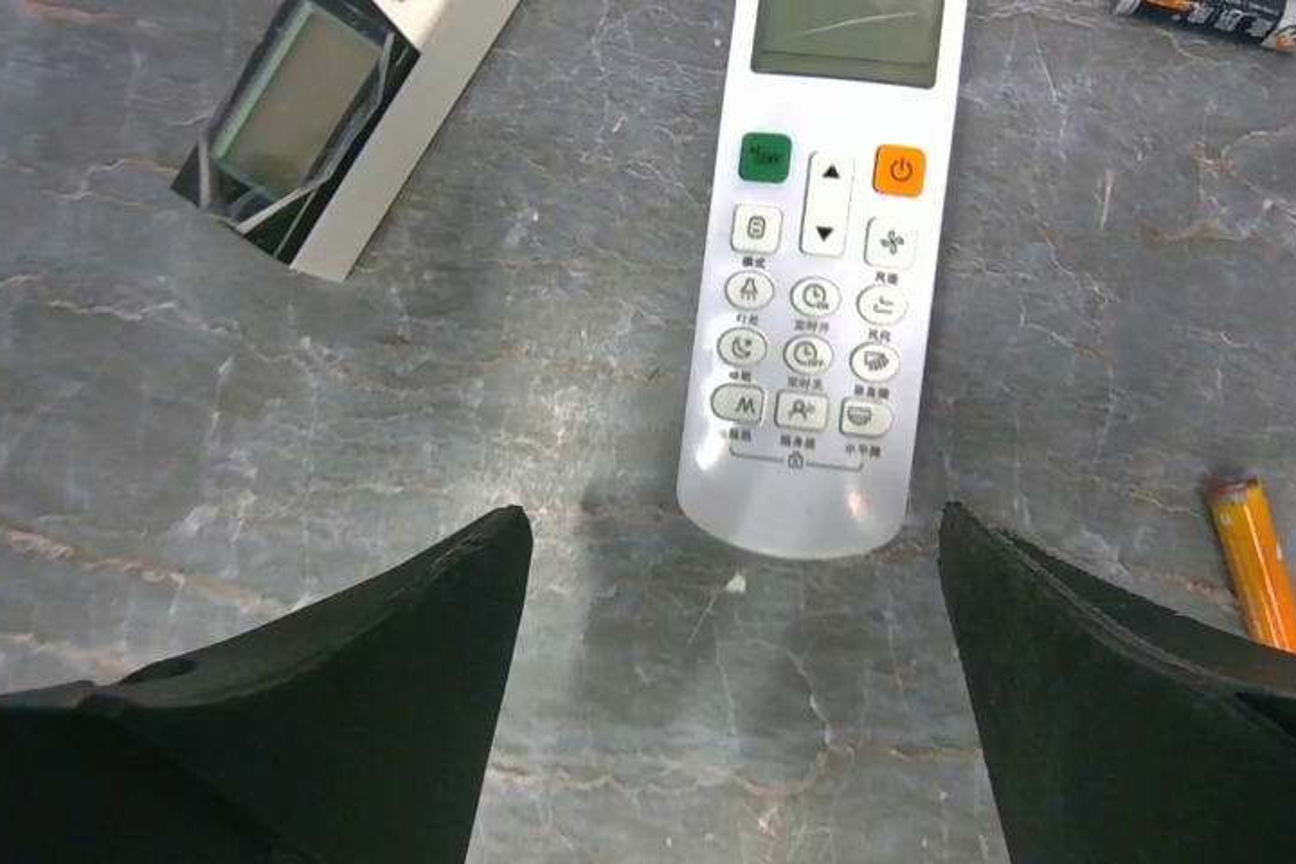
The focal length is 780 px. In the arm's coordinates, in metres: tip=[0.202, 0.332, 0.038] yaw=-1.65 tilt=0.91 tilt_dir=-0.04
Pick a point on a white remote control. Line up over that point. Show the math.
White remote control: pixel (841, 63)
Where the gripper would land: (734, 521)
Offset right in the picture ≈ 0.022 m
Offset up in the picture ≈ 0.089 m
Picture right, in the arm's axes = (cos(yaw), sin(yaw)) = (cos(-1.65), sin(-1.65)) = (-0.079, -0.997)
Picture up, in the arm's axes = (-sin(yaw), cos(yaw)) = (0.997, -0.079)
Move = offset right × picture right + offset up × picture up = 0.022 × (-0.079, -0.997) + 0.089 × (0.997, -0.079) = (0.087, -0.029) m
Target = tip + move = (0.202, 0.332) + (0.087, -0.029) = (0.289, 0.303) m
Distance to move = √(0.087² + (-0.029)²) = 0.092 m
Lined up before moving (within 0.02 m)? 0.092 ≥ 0.02, so no
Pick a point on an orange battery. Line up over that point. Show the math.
Orange battery: pixel (1239, 503)
Where the gripper would land: (734, 521)
Offset right in the picture ≈ 0.106 m
Offset up in the picture ≈ 0.002 m
Picture right, in the arm's axes = (cos(yaw), sin(yaw)) = (cos(-1.65), sin(-1.65)) = (-0.079, -0.997)
Picture up, in the arm's axes = (-sin(yaw), cos(yaw)) = (0.997, -0.079)
Move = offset right × picture right + offset up × picture up = 0.106 × (-0.079, -0.997) + 0.002 × (0.997, -0.079) = (-0.006, -0.106) m
Target = tip + move = (0.202, 0.332) + (-0.006, -0.106) = (0.196, 0.226) m
Distance to move = √((-0.006)² + (-0.106)²) = 0.106 m
Lined up before moving (within 0.02 m)? 0.106 ≥ 0.02, so no
